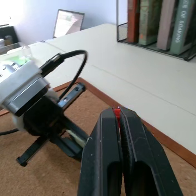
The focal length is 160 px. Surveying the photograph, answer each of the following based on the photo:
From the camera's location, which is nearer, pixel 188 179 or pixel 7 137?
pixel 188 179

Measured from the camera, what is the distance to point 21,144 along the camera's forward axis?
0.262m

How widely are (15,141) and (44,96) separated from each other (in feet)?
0.454

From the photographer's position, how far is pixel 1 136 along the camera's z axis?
281mm

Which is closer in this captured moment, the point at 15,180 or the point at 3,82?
the point at 3,82

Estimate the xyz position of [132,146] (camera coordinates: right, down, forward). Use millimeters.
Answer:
(14, 19, 63)

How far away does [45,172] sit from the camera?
220 mm

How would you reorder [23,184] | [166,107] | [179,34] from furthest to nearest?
1. [179,34]
2. [166,107]
3. [23,184]

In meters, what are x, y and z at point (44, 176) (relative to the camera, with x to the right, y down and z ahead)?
(-0.072, 0.105, 0.215)

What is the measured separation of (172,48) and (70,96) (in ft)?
1.646

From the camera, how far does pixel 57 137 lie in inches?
7.82

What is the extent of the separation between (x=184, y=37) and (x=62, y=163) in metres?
0.546

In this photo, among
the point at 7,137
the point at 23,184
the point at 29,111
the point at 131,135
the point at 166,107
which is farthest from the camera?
the point at 166,107

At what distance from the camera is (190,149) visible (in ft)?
0.838

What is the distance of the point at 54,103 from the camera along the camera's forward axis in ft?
0.591

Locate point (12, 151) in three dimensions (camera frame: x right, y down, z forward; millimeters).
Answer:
(-134, 84, 253)

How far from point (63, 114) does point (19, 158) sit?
0.089 meters

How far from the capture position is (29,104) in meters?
0.164

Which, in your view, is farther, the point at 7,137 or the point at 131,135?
the point at 7,137

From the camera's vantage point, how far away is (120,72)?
19.14 inches

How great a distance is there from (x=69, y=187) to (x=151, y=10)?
2.066 feet

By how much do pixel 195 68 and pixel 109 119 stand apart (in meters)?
0.496

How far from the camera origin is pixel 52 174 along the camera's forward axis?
0.217m
